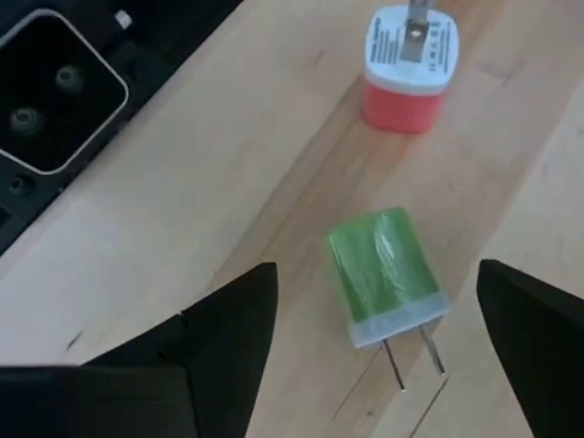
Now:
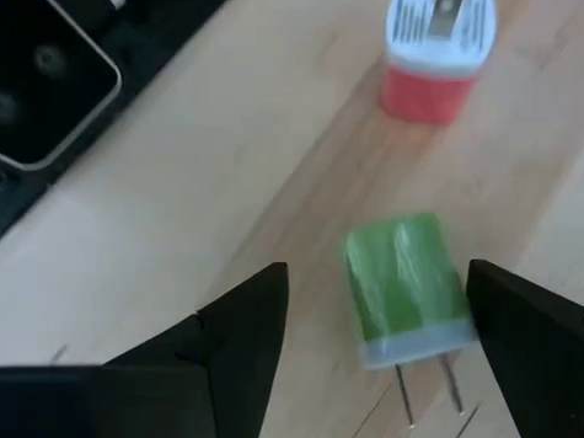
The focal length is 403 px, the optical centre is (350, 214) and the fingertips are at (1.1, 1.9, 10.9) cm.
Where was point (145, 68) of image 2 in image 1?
[149, 82]
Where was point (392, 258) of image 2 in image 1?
[373, 250]
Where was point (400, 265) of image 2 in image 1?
[379, 254]
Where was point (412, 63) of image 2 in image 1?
[388, 81]
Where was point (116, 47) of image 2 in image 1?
[122, 64]
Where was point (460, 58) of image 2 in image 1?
[429, 77]
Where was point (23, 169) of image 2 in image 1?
[40, 173]
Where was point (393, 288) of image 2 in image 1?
[375, 274]
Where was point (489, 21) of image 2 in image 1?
[453, 46]
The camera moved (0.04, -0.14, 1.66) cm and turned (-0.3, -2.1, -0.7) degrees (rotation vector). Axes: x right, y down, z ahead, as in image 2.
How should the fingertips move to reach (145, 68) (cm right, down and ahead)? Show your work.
Match in image 1: (149, 82)
Lens distortion: small
Without the rotation = (149, 82) rotated by (0.3, 2.1, 0.7) degrees = (168, 80)
Parallax in x = 168 - 145 = 23 px
Pixels from centre = 168 - 350 = -182 px
Depth = (focal length · move right - pixels from centre · move ahead) / parallax = (403 · 0.04 - (-182) · 1.66) / 23 = (16.12 - (-302.12)) / 23 = 318.24 / 23 = 13.8 cm
Right of the camera = (x - centre x) · depth / focal length = (145 - 350) · 13.8 / 403 = -7.0 cm
Down from the camera = (y - centre y) · depth / focal length = (68 - 214) · 13.8 / 403 = -5.0 cm
Offset = (right, down, depth) - fingertips = (-7.0, -5.0, 13.8) - (1.1, 1.9, 10.9) = (-8.1, -6.9, 2.9) cm
Between the fingers? no
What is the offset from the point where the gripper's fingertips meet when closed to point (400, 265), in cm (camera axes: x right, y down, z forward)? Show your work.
Match in image 1: (379, 254)
Lens distortion: small
Without the rotation = (379, 254) rotated by (0.3, 2.1, 0.7) degrees = (393, 252)
Parallax in y = 252 - 265 = -13 px
Pixels from centre = 252 - 214 = 38 px
Depth = (focal length · move down - pixels from centre · move ahead) / parallax = (403 · (-0.14) - 38 · 1.66) / (-13) = (-56.42 - 63.08) / (-13) = -119.5 / (-13) = 9.2 cm
Right of the camera = (x - centre x) · depth / focal length = (400 - 350) · 9.2 / 403 = 1.1 cm
Down from the camera = (y - centre y) · depth / focal length = (265 - 214) · 9.2 / 403 = 1.2 cm
Offset = (right, down, depth) - fingertips = (1.1, 1.2, 9.2) - (1.1, 1.9, 10.9) = (0.0, -0.7, -1.7) cm
Between the fingers? maybe
